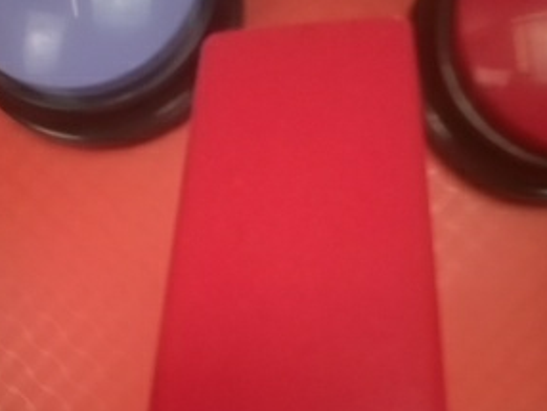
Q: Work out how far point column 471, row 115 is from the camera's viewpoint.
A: approximately 16.8 cm
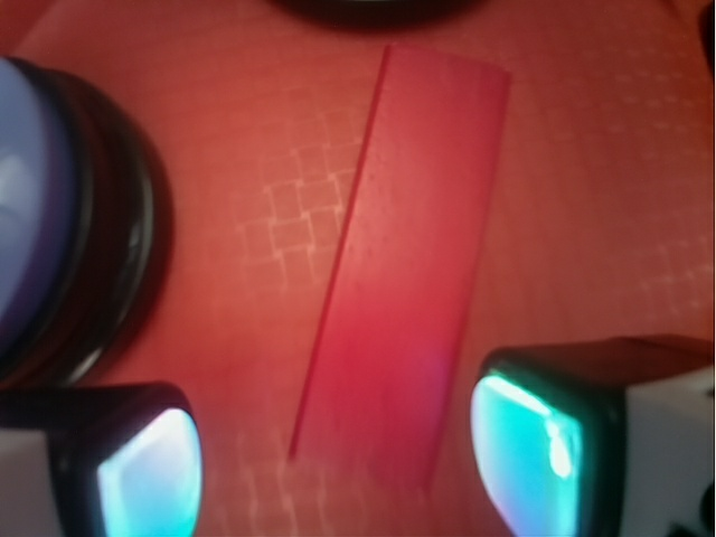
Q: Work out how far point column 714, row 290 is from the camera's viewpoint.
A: approximately 10.0 cm
